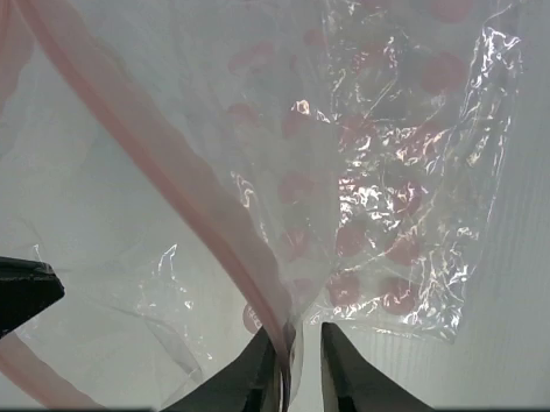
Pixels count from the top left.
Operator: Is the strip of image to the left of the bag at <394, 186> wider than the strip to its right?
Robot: Yes
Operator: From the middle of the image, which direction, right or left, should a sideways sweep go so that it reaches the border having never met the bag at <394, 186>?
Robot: Left
